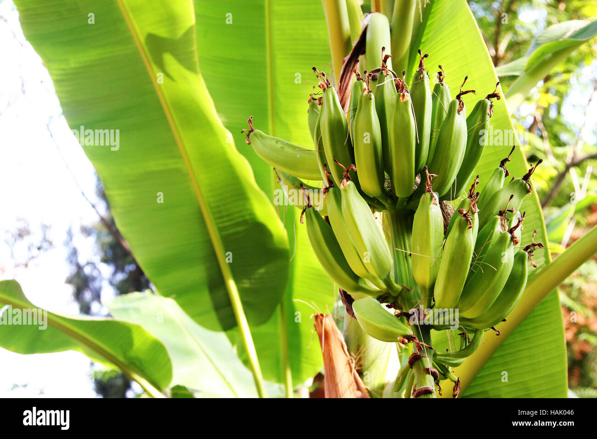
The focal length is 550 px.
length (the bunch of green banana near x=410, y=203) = 41 centimetres
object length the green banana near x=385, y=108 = 15 centimetres
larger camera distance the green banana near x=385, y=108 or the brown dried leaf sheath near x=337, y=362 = the brown dried leaf sheath
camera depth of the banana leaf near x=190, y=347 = 122 centimetres
